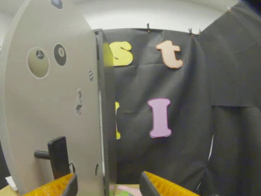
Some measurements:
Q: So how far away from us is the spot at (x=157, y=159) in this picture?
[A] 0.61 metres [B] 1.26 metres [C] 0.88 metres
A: C
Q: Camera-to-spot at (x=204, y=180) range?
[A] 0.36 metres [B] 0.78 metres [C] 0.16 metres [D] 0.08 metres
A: B
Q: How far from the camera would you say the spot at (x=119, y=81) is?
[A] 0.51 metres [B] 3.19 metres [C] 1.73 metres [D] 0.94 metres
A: D
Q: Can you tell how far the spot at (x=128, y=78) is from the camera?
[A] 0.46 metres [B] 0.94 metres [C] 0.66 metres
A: B
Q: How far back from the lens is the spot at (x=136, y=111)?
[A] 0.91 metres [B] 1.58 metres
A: A
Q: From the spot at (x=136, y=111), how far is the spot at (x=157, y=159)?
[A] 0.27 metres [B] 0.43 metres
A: B
